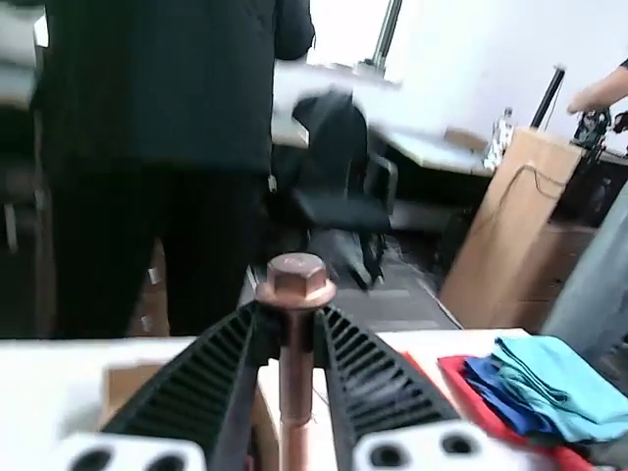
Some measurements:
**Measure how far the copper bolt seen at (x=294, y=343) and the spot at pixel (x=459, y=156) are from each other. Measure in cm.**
Somewhere around 197.7 centimetres.

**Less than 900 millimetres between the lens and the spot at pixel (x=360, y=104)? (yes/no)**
no

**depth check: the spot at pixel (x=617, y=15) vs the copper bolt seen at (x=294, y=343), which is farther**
It's the spot at pixel (x=617, y=15).

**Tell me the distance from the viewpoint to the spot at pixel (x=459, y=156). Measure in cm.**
Estimated at 195.9 centimetres.

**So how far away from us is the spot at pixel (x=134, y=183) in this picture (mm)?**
It's roughly 770 millimetres from the lens.

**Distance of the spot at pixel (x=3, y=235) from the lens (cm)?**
Somewhere near 166.7 centimetres.

